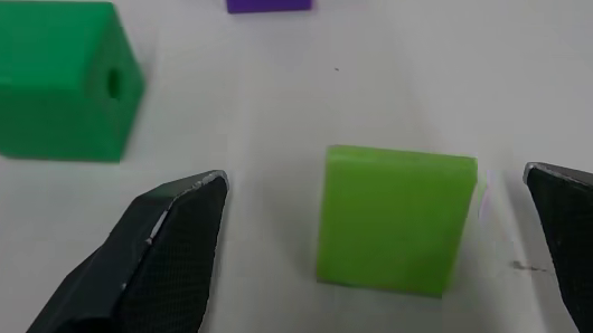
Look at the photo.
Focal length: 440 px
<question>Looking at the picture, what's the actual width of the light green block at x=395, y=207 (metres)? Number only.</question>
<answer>0.029</answer>
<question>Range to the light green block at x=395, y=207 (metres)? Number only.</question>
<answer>0.088</answer>
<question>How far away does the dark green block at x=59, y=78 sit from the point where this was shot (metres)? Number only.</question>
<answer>0.097</answer>
